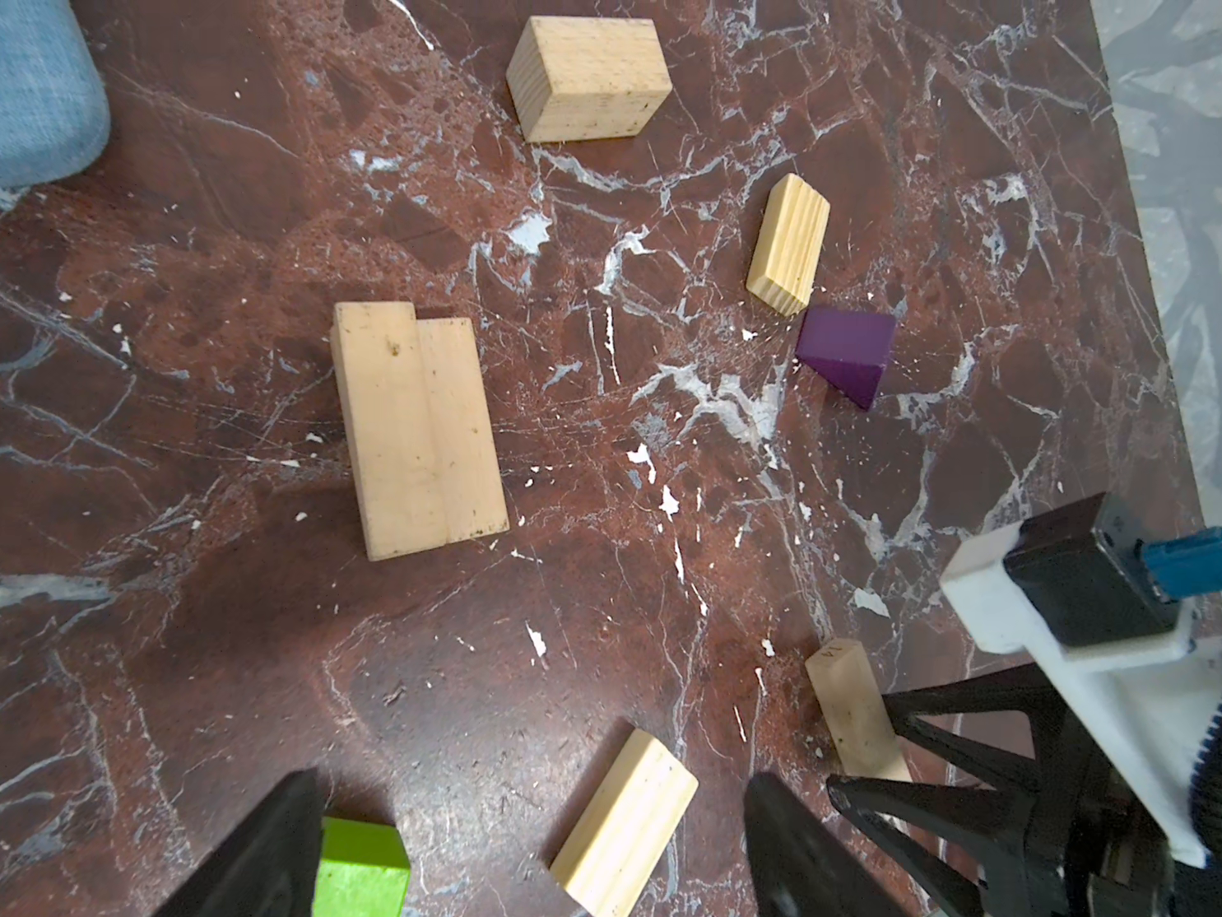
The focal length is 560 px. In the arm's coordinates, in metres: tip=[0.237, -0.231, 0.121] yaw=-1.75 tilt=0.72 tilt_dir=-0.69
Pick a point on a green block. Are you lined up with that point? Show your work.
Green block: at (358, 899)
Spot straight below the gripper: (406, 693)
Offset right in the image: about -0.017 m
Offset up in the image: about -0.048 m
Image right, in the arm's axes = (cos(yaw), sin(yaw)) = (cos(-1.75), sin(-1.75)) = (-0.178, -0.984)
Image up, in the arm's axes = (-sin(yaw), cos(yaw)) = (0.984, -0.178)
Move = offset right * image right + offset up * image up = -0.017 * (-0.178, -0.984) + (-0.048) * (0.984, -0.178) = (-0.044, 0.025) m
Target = tip + move = (0.237, -0.231) + (-0.044, 0.025) = (0.193, -0.206) m
Distance to move = sqrt((-0.044)^2 + 0.025^2) = 0.051 m
Lined up (within 0.02 m)? 0.051 >= 0.02, so no
